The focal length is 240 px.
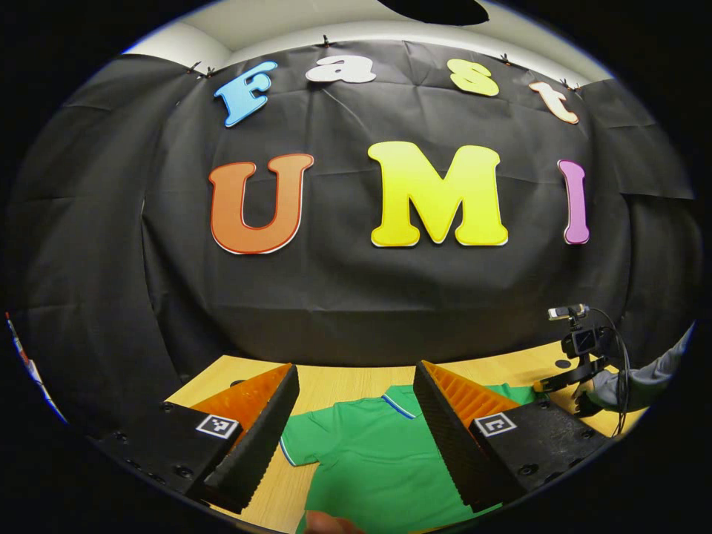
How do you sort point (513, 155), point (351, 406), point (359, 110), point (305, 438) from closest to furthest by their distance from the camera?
point (305, 438), point (351, 406), point (513, 155), point (359, 110)

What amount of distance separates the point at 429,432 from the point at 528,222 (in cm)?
57.7

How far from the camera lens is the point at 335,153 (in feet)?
1.863

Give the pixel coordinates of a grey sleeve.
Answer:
[646,378]

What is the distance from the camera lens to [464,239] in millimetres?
512

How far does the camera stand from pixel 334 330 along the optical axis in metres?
0.552

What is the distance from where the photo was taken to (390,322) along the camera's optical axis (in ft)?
1.759

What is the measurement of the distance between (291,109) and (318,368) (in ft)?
2.908

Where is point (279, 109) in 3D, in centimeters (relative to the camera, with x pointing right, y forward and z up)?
(-25.7, 59.4, 59.8)

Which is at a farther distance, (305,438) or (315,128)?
(315,128)

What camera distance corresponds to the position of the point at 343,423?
0.335m

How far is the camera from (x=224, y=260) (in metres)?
0.570

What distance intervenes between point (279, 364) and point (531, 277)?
2.327ft

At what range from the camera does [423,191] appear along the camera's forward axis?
530 millimetres

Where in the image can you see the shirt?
(367, 460)

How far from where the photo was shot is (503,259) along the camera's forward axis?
0.502 m

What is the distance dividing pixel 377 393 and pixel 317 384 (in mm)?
138

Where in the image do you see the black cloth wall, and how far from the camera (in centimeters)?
(360,296), 53.8 centimeters

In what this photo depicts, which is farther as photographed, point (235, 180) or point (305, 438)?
point (235, 180)

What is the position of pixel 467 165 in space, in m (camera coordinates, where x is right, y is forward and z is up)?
(0.290, 0.518, 0.304)
